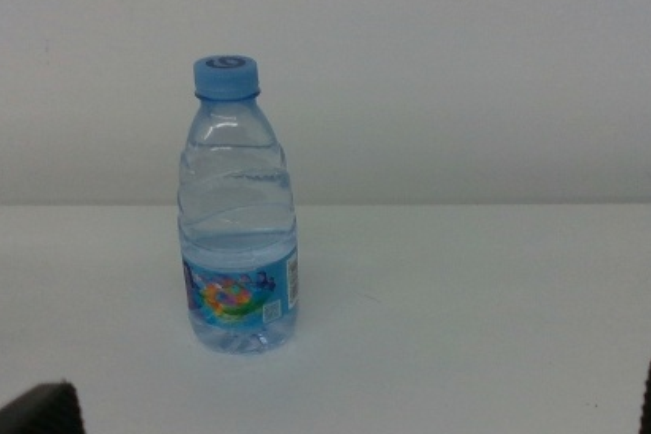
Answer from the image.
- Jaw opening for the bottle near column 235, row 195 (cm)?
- Roughly 6.0 cm
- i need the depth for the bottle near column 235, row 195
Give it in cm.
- Roughly 36.1 cm
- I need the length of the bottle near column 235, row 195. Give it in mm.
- Roughly 160 mm
